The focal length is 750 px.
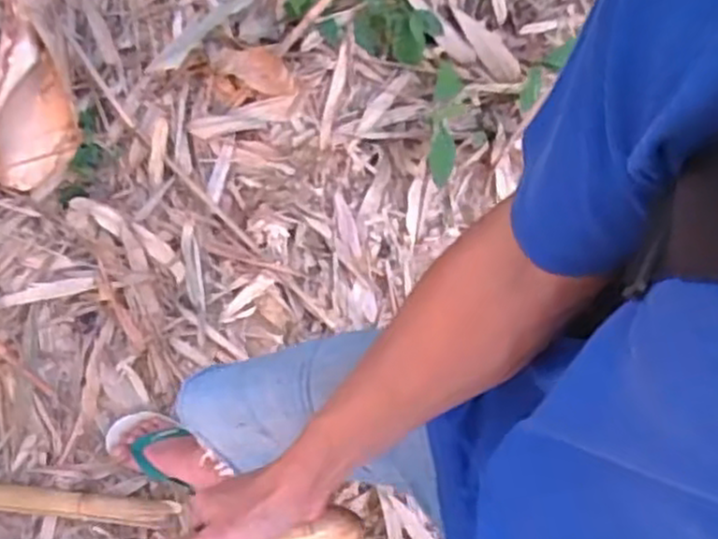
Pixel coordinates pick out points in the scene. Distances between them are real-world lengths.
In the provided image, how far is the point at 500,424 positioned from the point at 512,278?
119 millimetres

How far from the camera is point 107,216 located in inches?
51.30

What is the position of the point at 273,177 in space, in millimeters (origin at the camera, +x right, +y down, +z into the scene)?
(-158, -167, 1375)

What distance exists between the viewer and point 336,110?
4.479ft

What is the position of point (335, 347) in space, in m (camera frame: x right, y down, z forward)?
(-0.024, 0.076, 0.727)

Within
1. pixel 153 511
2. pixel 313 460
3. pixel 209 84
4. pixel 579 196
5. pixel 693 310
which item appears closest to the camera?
pixel 693 310

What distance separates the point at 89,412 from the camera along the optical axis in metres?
1.29

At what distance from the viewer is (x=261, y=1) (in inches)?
54.72

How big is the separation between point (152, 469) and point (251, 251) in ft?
1.36

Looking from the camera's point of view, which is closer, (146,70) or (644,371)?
(644,371)

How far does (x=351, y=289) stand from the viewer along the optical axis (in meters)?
1.40

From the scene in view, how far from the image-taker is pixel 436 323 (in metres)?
0.48

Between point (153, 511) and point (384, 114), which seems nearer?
point (153, 511)

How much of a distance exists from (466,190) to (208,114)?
0.50m

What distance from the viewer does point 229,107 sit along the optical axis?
1.36 meters

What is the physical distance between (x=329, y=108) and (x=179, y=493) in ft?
2.39

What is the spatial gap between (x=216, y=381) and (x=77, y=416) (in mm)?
605

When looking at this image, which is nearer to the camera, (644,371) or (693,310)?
(693,310)

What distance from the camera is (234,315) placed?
51.95 inches

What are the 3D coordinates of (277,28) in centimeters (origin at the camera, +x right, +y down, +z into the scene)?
(-15.1, -43.6, 138.2)

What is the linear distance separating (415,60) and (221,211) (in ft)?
1.44

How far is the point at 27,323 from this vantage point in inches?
51.13

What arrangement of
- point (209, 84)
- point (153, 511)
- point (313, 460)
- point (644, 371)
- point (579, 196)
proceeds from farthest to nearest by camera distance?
1. point (209, 84)
2. point (153, 511)
3. point (313, 460)
4. point (579, 196)
5. point (644, 371)
